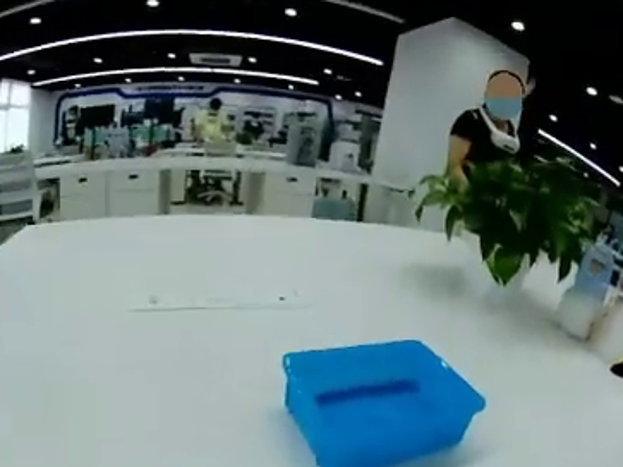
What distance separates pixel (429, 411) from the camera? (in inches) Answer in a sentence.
It's 13.3 inches away.
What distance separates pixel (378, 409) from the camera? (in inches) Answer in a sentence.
It's 13.1 inches away.
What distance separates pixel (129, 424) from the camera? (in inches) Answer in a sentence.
It's 10.6 inches away.
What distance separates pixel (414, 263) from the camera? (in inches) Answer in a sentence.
It's 34.0 inches away.
